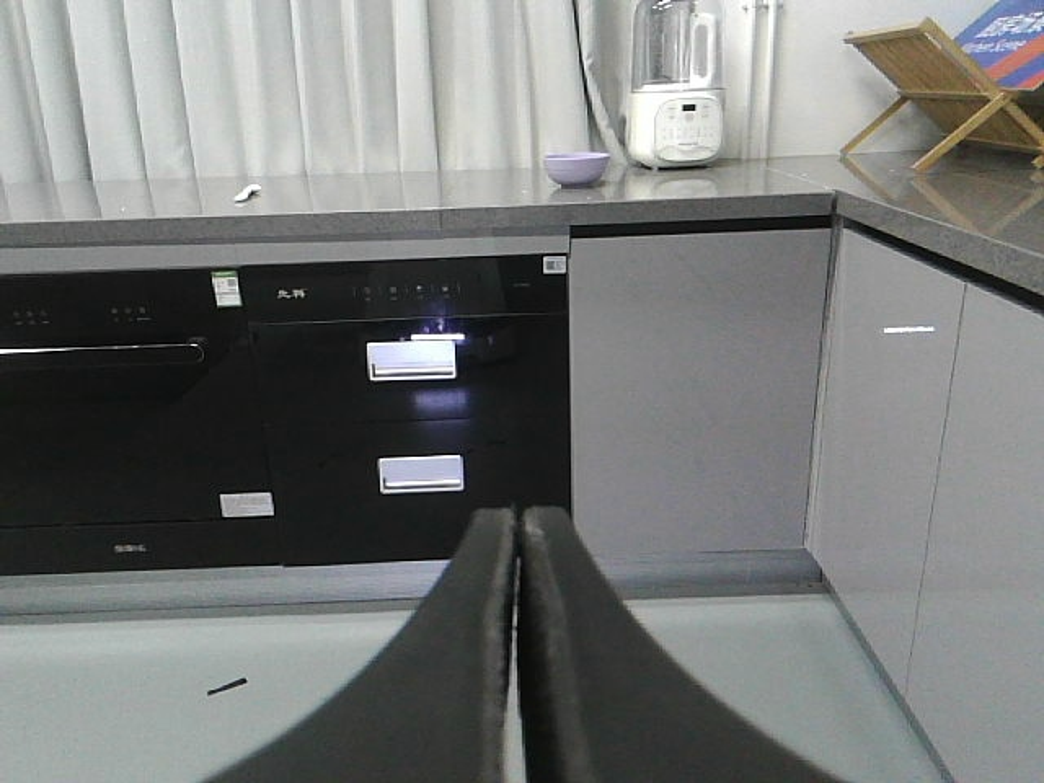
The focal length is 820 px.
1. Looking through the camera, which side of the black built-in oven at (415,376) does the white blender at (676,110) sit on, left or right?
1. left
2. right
2.
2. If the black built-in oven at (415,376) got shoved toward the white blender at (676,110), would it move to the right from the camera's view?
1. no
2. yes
2.
